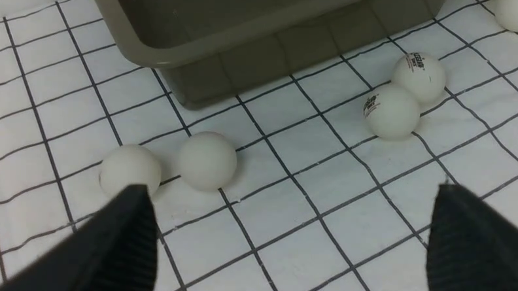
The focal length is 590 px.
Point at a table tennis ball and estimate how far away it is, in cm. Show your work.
Position in the image: (392, 105)
Edge pixels: (371, 93), (411, 132)
Apparent size = √((411 − 371)² + (132 − 93)²) = 56 px
Real size ≈ 3.8 cm
Distance from the camera = focal length × real size ÷ apparent size = 590 × 3.8 ÷ 56 = 40.0 cm
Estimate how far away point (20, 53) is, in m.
0.506
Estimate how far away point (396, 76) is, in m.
0.432
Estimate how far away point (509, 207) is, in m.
0.386
